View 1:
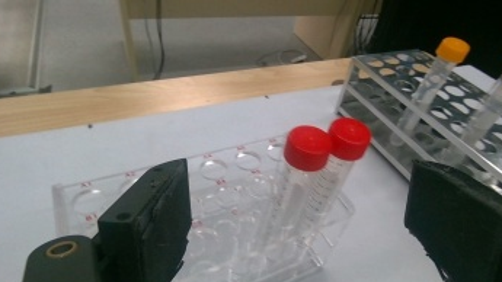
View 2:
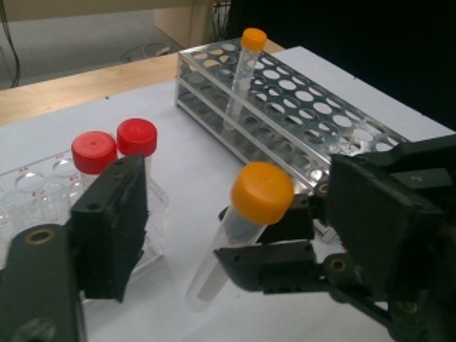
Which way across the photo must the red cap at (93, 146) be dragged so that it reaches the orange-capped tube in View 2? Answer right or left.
right
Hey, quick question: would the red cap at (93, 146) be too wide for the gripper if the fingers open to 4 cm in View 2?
no
